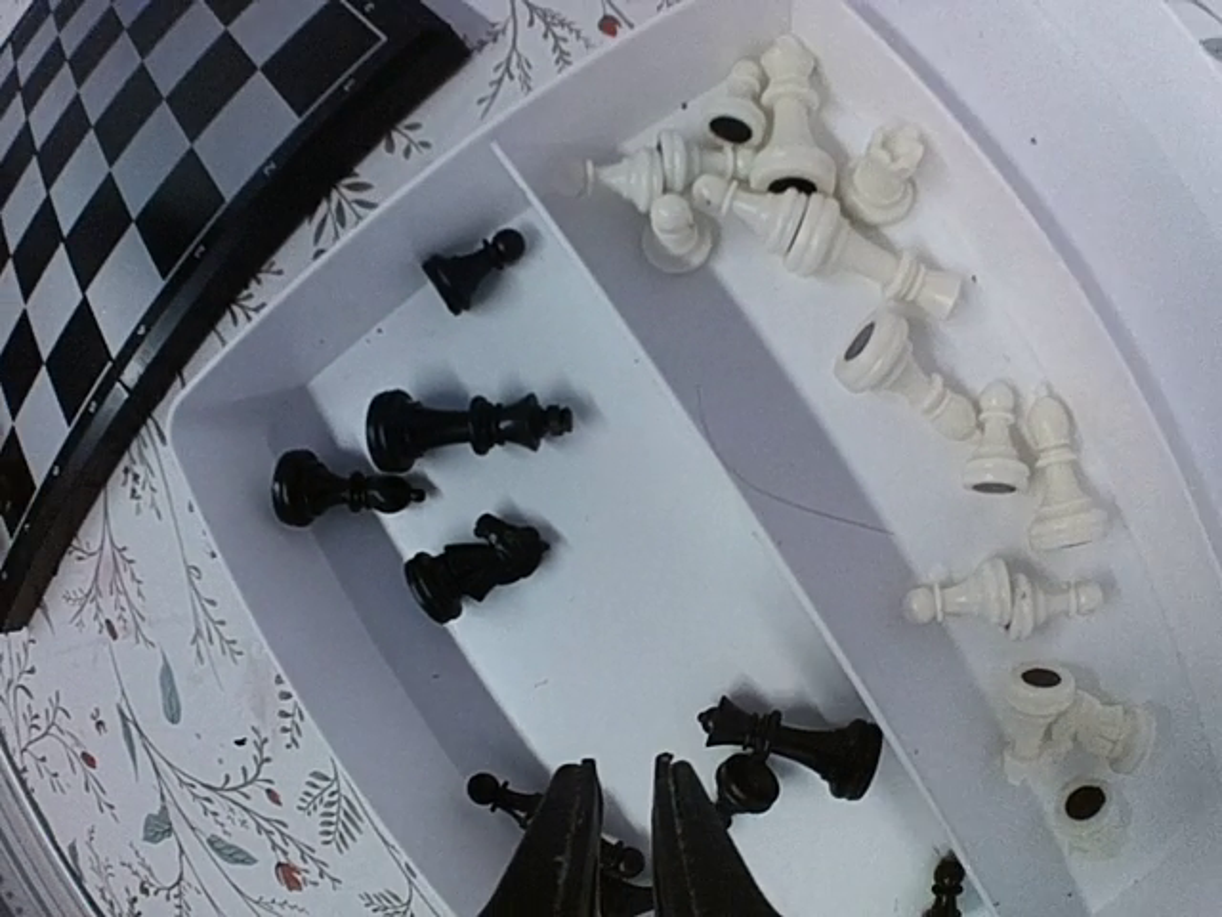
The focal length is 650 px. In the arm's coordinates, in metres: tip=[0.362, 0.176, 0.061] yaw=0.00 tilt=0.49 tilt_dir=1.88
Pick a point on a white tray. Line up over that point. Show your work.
White tray: pixel (715, 597)
Spot straight below the gripper: (657, 684)
Offset right in the picture ≈ 0.013 m
Offset up in the picture ≈ 0.021 m
Picture right, in the arm's axes = (cos(yaw), sin(yaw)) = (cos(0.00), sin(0.00)) = (1.000, 0.000)
Picture up, in the arm's axes = (-sin(yaw), cos(yaw)) = (0.000, 1.000)
Move = offset right × picture right + offset up × picture up = 0.013 × (1.000, 0.000) + 0.021 × (0.000, 1.000) = (0.013, 0.021) m
Target = tip + move = (0.362, 0.176) + (0.013, 0.021) = (0.375, 0.197) m
Length of the move = √(0.013² + 0.021²) = 0.025 m
Lined up before moving (within 0.02 m)? 0.025 ≥ 0.02, so no
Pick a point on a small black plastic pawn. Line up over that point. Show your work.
Small black plastic pawn: pixel (455, 276)
Spot straight below the gripper: (657, 684)
Offset right in the picture ≈ -0.044 m
Offset up in the picture ≈ 0.095 m
Picture right, in the arm's axes = (cos(yaw), sin(yaw)) = (cos(0.00), sin(0.00)) = (1.000, 0.000)
Picture up, in the arm's axes = (-sin(yaw), cos(yaw)) = (0.000, 1.000)
Move = offset right × picture right + offset up × picture up = -0.044 × (1.000, 0.000) + 0.095 × (0.000, 1.000) = (-0.044, 0.095) m
Target = tip + move = (0.362, 0.176) + (-0.044, 0.095) = (0.318, 0.271) m
Length of the move = √((-0.044)² + 0.095²) = 0.105 m
Lined up before moving (within 0.02 m)? 0.105 ≥ 0.02, so no
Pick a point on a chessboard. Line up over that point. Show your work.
Chessboard: pixel (176, 132)
Spot straight below the gripper: (657, 684)
Offset right in the picture ≈ -0.146 m
Offset up in the picture ≈ 0.159 m
Picture right, in the arm's axes = (cos(yaw), sin(yaw)) = (cos(0.00), sin(0.00)) = (1.000, 0.000)
Picture up, in the arm's axes = (-sin(yaw), cos(yaw)) = (0.000, 1.000)
Move = offset right × picture right + offset up × picture up = -0.146 × (1.000, 0.000) + 0.159 × (0.000, 1.000) = (-0.146, 0.159) m
Target = tip + move = (0.362, 0.176) + (-0.146, 0.159) = (0.216, 0.335) m
Length of the move = √((-0.146)² + 0.159²) = 0.216 m
Lined up before moving (within 0.02 m)? 0.216 ≥ 0.02, so no
